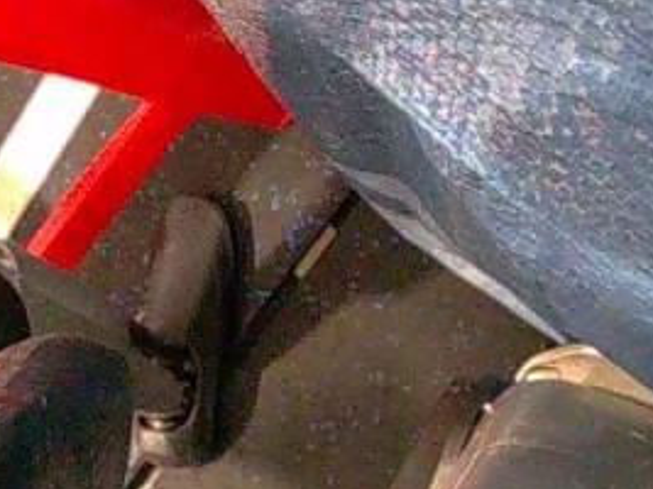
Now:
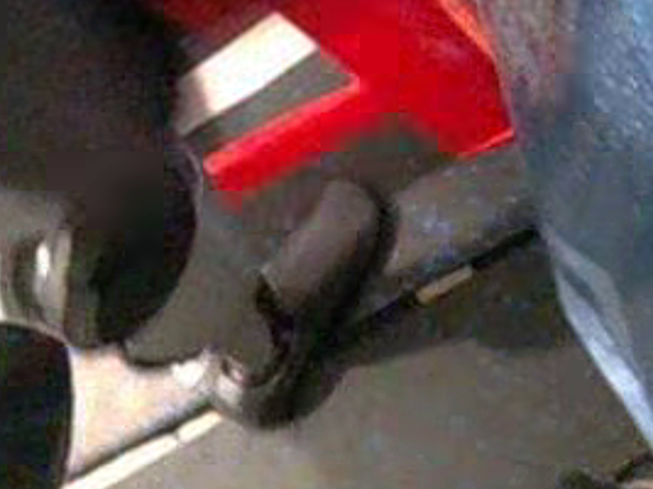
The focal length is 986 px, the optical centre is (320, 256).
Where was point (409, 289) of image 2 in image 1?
[285, 272]
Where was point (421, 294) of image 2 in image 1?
[298, 271]
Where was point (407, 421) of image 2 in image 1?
[334, 396]
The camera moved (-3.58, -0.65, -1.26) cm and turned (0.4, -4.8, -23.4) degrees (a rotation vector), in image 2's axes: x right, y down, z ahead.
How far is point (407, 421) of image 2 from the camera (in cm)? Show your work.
In image 1: (334, 396)
Lens distortion: small
Without the rotation = (334, 396) rotated by (-0.4, 4.8, 23.4) degrees = (356, 414)
Disparity in x = 356 - 407 = -51 px
Pixels from centre = 356 - 320 = 36 px
Depth = (focal length * move right - pixels from centre * move ahead) / disparity = (986 * (-3.58) - 36 * (-1.26)) / (-51) = (-3529.88 - (-45.36)) / (-51) = -3484.52 / (-51) = 68.3 cm
